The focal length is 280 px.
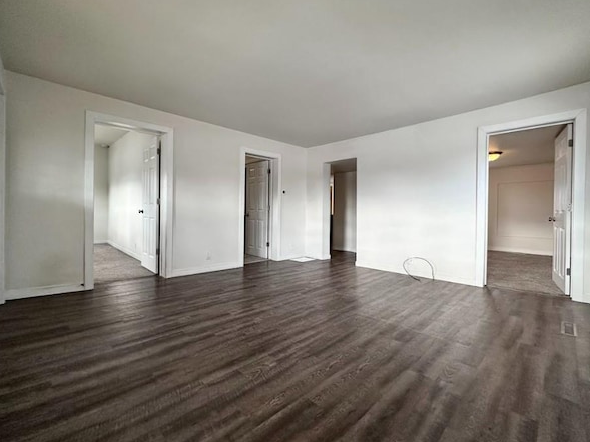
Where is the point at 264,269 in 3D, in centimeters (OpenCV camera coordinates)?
(-53, 87, 495)

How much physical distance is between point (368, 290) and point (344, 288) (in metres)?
0.31

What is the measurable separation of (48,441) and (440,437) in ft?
5.62

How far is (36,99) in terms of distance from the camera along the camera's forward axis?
10.7ft

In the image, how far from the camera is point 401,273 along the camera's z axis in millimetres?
4604

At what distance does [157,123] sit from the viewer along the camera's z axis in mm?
4112

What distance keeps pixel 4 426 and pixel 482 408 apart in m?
2.31

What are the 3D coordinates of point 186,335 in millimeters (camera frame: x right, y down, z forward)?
(-880, 935, 2270)

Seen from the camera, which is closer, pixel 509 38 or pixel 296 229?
pixel 509 38

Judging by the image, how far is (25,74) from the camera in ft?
10.3

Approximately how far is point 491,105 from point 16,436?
17.1ft

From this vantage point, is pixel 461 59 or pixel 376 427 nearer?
pixel 376 427

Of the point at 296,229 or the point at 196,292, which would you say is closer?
the point at 196,292

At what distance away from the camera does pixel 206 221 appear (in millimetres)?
4719

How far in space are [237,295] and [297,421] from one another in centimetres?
217

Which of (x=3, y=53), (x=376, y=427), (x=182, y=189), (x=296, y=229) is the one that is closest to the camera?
(x=376, y=427)

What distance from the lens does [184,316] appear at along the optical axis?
2680 mm

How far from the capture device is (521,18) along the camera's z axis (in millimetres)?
2009

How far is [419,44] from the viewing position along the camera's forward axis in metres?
2.35

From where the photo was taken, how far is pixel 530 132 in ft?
14.5

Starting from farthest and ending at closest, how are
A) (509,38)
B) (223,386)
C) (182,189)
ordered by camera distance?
(182,189) → (509,38) → (223,386)

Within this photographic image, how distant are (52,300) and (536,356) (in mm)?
4572

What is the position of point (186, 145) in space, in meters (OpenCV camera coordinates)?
(-1.73, -1.21, 4.44)
